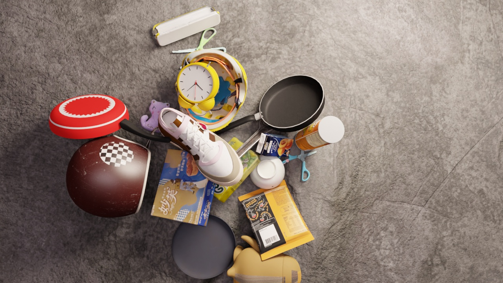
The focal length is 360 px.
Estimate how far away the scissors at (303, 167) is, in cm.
117.3
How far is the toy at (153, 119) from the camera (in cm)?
111.8
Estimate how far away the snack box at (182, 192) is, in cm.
105.9
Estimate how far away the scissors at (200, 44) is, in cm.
115.4
